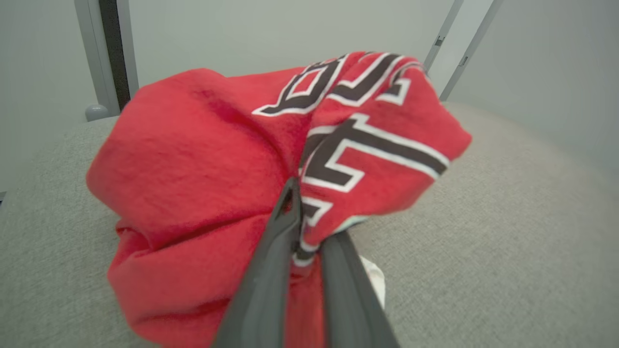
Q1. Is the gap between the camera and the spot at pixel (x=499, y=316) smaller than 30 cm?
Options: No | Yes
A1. Yes

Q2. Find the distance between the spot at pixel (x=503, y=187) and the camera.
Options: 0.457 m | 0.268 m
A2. 0.268 m

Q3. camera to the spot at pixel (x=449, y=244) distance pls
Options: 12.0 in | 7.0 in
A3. 7.0 in

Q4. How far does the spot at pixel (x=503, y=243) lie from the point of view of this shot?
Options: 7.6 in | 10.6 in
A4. 7.6 in

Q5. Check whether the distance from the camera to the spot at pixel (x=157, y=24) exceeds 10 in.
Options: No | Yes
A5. Yes

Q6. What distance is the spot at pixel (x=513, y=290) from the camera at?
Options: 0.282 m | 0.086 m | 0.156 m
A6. 0.156 m

